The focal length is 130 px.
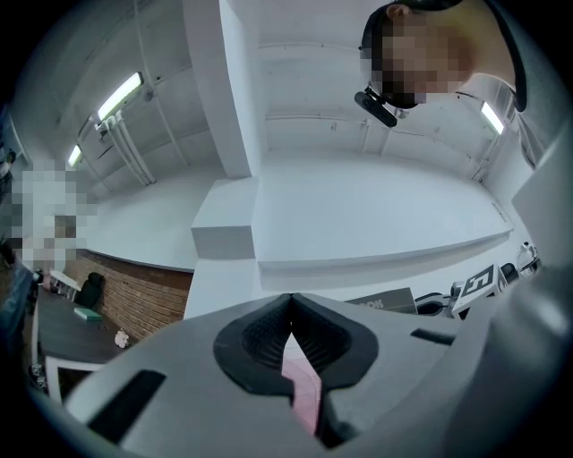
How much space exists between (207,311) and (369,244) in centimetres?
106.5

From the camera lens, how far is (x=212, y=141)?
160.9 cm

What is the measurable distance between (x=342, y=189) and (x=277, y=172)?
69.7 cm

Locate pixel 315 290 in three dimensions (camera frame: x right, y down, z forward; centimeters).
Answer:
(17.9, 40.9, 81.5)

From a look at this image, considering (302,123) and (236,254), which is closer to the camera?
(236,254)

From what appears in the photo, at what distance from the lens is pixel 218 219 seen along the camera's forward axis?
777 mm

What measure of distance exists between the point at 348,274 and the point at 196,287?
98.4cm

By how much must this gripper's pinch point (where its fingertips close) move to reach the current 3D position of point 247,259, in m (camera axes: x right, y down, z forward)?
(-0.248, 0.144, 0.670)

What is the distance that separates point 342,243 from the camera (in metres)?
0.839

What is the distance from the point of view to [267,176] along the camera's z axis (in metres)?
1.344

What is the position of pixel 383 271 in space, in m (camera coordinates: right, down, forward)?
(0.697, 0.325, 0.839)

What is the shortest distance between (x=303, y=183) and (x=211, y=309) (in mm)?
1199

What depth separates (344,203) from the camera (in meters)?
1.063

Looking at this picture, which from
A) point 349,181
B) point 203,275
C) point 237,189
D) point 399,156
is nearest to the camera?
point 203,275

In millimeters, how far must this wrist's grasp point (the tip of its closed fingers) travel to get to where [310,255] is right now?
716

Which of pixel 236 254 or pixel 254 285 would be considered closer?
pixel 254 285

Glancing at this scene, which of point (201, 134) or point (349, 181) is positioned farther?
point (201, 134)

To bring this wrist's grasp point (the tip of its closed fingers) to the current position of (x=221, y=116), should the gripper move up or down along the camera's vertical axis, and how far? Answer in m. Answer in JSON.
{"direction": "up", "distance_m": 0.766}

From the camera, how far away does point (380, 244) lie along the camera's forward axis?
81.4 centimetres

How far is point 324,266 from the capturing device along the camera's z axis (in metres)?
0.873

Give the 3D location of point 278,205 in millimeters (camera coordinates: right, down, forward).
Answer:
(-71, -175, 1076)

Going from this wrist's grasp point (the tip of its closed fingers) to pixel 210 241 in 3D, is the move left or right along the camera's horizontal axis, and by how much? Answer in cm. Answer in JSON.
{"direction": "left", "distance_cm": 48.3}

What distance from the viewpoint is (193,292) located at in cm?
66.3

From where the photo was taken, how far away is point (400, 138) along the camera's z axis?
1.450 meters

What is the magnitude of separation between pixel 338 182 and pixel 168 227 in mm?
1722

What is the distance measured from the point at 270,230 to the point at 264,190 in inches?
18.27

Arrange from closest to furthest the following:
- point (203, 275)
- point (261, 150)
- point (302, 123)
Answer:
point (203, 275) → point (261, 150) → point (302, 123)
